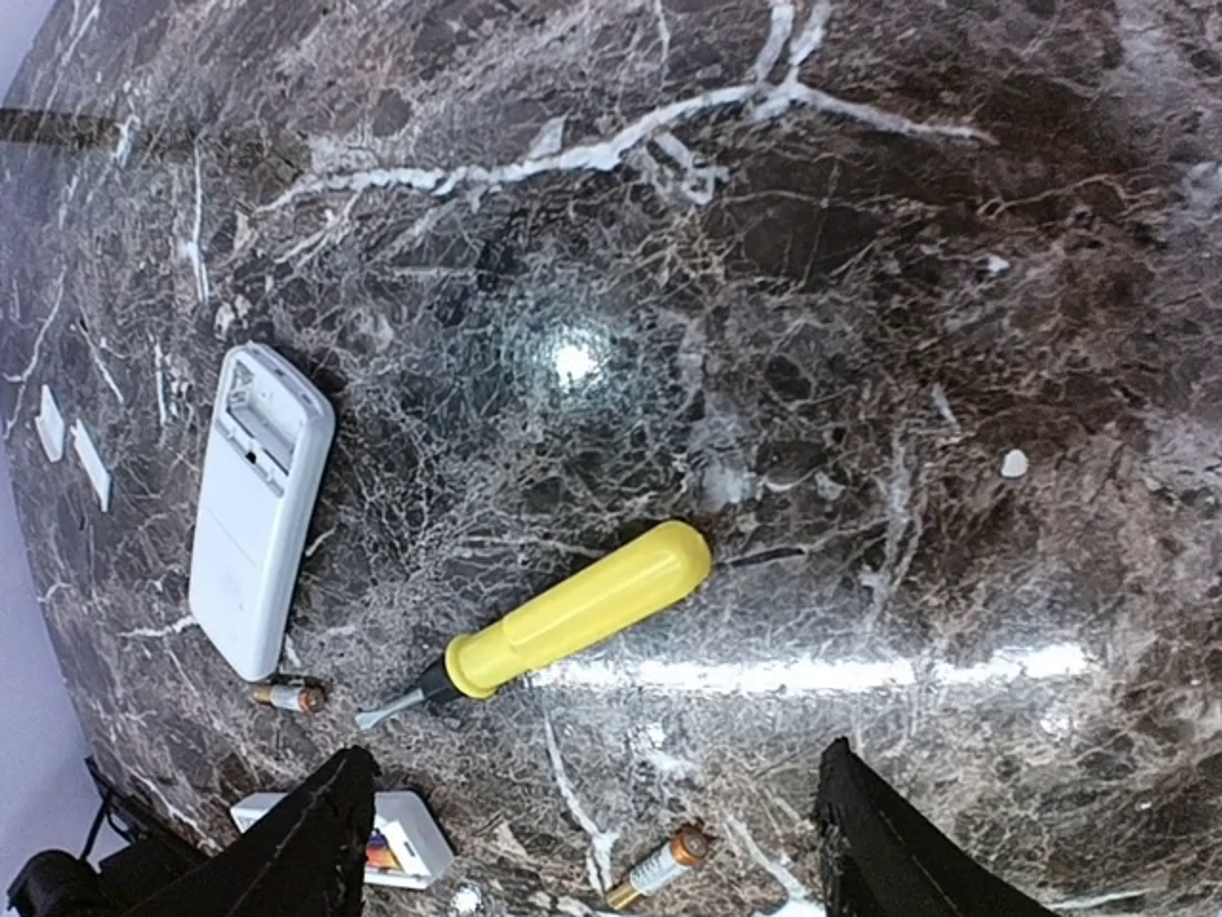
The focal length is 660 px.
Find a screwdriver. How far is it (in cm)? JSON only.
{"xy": [659, 568], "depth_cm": 14.1}
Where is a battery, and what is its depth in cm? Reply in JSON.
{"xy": [684, 851], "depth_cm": 15.8}
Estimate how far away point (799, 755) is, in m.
0.149
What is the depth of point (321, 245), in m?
0.195
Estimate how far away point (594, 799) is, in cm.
18.1
